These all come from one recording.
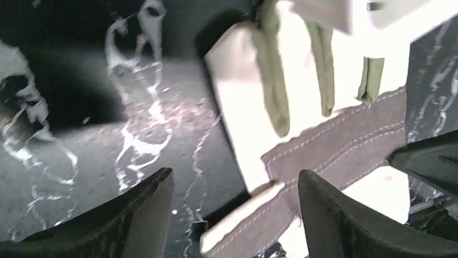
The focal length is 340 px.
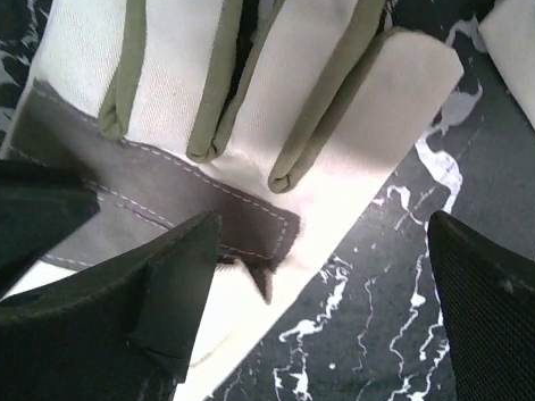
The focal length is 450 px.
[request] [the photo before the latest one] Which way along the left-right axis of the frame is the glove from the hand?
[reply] right
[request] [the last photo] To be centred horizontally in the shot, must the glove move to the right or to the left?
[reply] right
